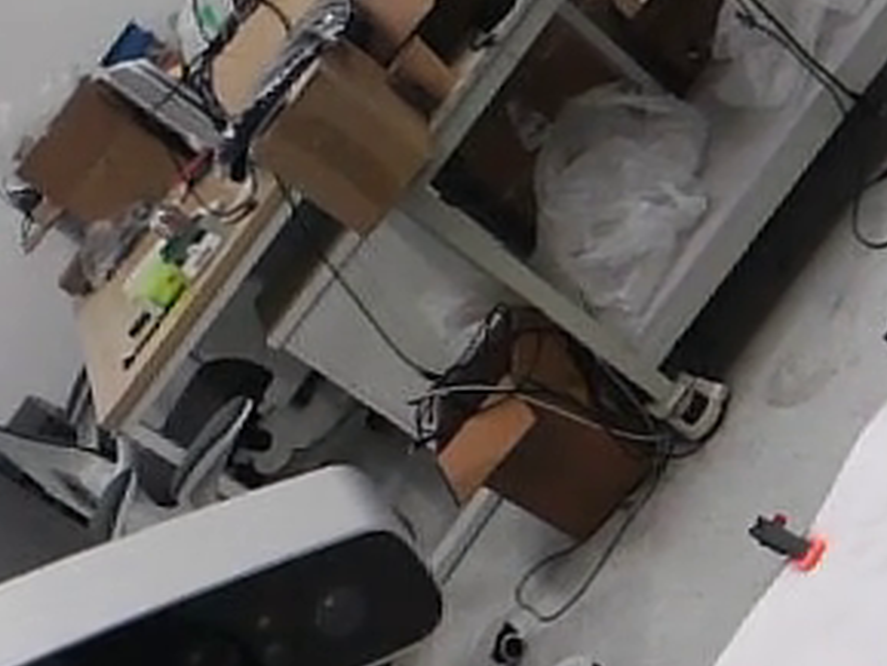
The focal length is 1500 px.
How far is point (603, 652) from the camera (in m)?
2.250
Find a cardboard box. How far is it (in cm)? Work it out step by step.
Location: (342, 142)
Opposite edges: (293, 94), (410, 183)
Size in pixels = √((410 − 293)² + (183 − 94)²) = 147 px
Real size ≈ 19.0 cm
Depth = focal length × real size / size in pixels = 1500 × 19.0 / 147 = 193.9 cm
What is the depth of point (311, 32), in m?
2.041
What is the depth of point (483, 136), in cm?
249.5
